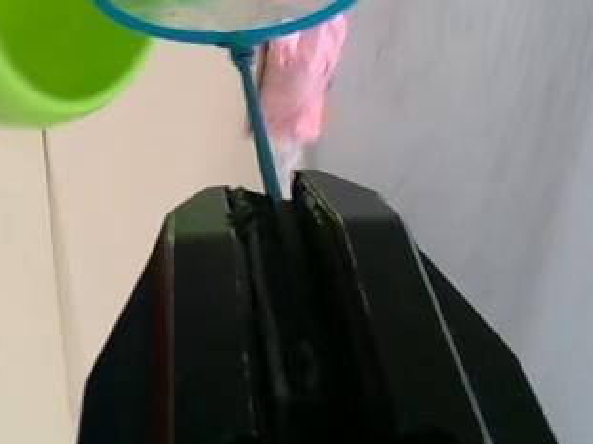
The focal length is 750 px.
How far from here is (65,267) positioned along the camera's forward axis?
0.379 meters

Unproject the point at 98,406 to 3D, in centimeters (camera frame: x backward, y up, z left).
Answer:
(-6.1, -1.5, 1.6)

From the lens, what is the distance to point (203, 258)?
0.228 ft

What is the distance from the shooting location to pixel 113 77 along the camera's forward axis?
261mm

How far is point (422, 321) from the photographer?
0.214 ft

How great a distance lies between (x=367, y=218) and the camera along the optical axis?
0.074m

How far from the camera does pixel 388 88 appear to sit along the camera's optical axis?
717 millimetres

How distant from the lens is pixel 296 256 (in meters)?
0.076

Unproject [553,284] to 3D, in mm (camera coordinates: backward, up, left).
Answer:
(-771, -61, -250)

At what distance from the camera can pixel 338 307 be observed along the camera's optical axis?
0.067 m

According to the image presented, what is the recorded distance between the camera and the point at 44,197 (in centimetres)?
34.9

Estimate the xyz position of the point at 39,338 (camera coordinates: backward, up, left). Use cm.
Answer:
(-37.3, -6.0, 13.2)
